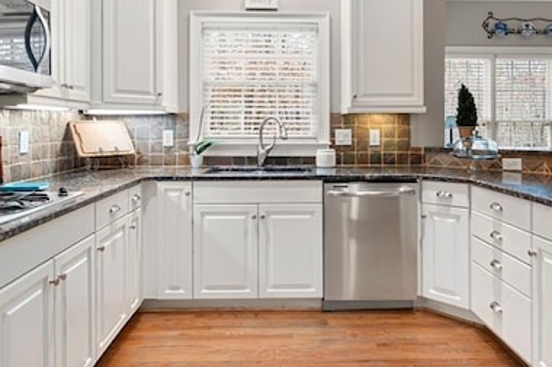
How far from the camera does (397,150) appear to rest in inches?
142

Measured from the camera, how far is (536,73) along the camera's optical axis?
570 centimetres

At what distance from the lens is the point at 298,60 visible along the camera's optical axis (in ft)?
11.6

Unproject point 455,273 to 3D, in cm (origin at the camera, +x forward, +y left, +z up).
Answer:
(297, -113, -55)

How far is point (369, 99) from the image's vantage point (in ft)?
10.9

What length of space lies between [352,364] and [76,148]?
2.25 metres

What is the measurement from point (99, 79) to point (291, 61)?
4.68 ft

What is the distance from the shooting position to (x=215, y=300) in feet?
10.4

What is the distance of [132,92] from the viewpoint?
3037mm

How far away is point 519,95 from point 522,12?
1.04 meters

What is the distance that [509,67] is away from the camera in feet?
18.6

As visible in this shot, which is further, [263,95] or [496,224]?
[263,95]

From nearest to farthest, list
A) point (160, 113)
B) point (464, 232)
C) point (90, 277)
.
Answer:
point (90, 277) < point (464, 232) < point (160, 113)

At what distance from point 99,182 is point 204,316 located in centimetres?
111

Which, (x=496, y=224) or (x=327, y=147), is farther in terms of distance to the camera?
(x=327, y=147)

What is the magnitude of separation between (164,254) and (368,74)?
1895 mm

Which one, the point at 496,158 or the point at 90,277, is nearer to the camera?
the point at 90,277

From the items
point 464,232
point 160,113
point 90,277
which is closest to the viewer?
point 90,277

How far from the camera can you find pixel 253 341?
2.75m

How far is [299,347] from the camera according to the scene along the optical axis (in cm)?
268

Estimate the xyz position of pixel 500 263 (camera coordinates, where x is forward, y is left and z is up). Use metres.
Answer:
(2.50, -1.19, -0.42)

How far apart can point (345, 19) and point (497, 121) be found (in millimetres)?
3293

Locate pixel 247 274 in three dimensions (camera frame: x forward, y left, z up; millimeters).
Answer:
(3105, 184, -587)
